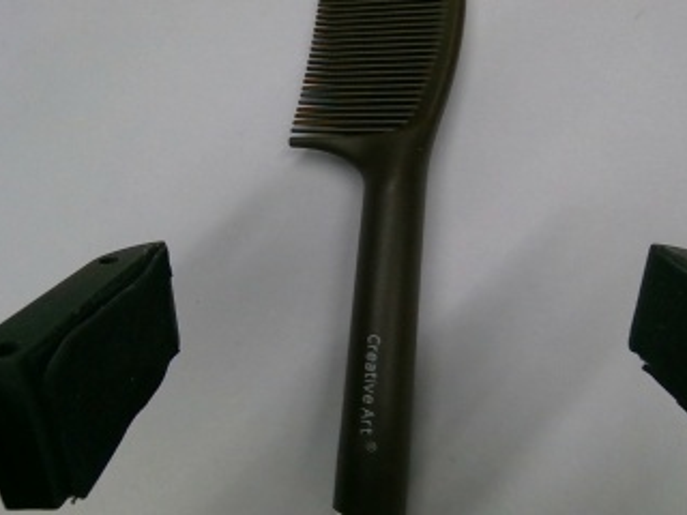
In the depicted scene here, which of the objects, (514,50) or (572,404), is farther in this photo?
(514,50)

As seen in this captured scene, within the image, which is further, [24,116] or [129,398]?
[24,116]

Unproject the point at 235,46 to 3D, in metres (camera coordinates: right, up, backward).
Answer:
(-0.038, 0.075, -0.167)

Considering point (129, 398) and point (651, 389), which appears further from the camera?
point (651, 389)

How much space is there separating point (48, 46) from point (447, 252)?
164 millimetres

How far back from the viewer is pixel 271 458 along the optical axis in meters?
0.136

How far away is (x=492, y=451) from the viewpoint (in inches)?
5.03

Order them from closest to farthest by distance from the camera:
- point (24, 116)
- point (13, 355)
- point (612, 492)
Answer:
point (13, 355) → point (612, 492) → point (24, 116)

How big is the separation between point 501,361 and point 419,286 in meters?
0.032

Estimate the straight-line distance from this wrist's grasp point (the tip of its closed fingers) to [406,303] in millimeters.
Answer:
21

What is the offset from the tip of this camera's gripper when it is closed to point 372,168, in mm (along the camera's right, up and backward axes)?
(-8, 29, -29)

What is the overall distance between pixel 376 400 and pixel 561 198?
0.083 meters

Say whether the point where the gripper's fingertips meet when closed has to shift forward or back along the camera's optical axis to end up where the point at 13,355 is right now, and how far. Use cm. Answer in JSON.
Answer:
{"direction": "back", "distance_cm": 5.3}

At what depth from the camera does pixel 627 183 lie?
137 mm

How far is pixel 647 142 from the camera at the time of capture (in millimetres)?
139

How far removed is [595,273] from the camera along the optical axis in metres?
0.133

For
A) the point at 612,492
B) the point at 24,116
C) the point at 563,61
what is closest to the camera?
the point at 612,492

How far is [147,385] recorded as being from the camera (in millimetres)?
85

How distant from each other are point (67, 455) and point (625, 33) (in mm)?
184

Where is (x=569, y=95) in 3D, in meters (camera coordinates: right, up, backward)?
(0.073, 0.052, -0.146)

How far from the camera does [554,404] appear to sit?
12.8 centimetres

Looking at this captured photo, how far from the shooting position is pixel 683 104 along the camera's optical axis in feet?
0.459

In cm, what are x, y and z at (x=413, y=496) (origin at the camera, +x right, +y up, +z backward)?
(2.0, -6.7, -12.9)

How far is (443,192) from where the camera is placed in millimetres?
145

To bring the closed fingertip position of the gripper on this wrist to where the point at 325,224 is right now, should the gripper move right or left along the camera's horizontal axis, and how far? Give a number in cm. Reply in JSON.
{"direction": "left", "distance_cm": 2.2}

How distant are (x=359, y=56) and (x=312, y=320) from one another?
89 mm

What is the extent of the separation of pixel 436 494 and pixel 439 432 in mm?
17
